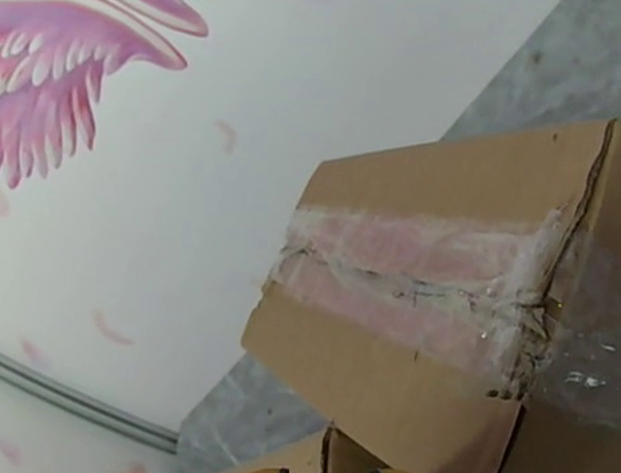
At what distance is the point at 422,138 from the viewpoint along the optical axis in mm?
591

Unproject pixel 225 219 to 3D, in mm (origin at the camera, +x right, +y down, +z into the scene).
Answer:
(-98, -20, 651)

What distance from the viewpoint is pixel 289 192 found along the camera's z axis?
63.0cm

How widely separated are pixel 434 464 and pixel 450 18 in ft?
1.50

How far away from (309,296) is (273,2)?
0.33m

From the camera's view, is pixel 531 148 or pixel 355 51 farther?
pixel 355 51

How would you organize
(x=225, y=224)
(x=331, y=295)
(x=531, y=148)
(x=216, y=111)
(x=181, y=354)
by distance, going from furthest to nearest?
(x=181, y=354), (x=225, y=224), (x=216, y=111), (x=331, y=295), (x=531, y=148)

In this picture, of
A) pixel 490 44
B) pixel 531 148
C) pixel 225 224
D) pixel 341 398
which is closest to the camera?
pixel 531 148

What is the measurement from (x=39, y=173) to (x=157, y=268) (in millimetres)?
190

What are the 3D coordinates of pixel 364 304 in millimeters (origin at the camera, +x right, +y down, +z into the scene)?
(23, 29, 244)

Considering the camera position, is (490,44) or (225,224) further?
(225,224)

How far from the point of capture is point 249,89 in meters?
0.56

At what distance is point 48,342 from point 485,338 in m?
0.77

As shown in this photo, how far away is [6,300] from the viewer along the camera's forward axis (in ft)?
2.40

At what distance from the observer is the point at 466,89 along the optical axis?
21.93 inches

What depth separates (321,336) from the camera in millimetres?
265

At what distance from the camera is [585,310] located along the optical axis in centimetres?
15.5

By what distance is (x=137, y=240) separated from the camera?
668mm

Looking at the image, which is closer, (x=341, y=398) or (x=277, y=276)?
(x=341, y=398)

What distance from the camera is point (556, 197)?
0.558 ft

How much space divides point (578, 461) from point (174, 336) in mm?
669

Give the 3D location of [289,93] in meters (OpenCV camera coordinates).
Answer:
(-0.021, -0.144, 0.561)

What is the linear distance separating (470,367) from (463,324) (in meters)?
0.02
